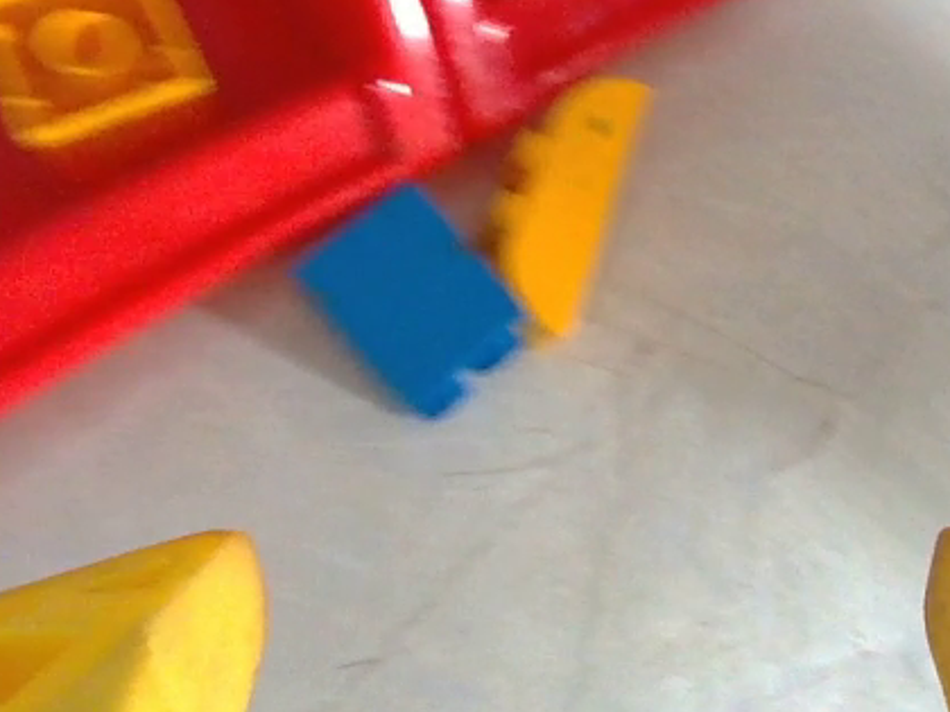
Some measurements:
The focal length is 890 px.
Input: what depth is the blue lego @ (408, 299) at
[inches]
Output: 7.2
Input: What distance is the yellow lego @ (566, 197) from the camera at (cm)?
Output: 19.7
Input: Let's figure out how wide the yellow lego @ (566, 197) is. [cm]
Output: 2.6
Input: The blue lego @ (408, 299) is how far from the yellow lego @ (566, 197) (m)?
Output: 0.041
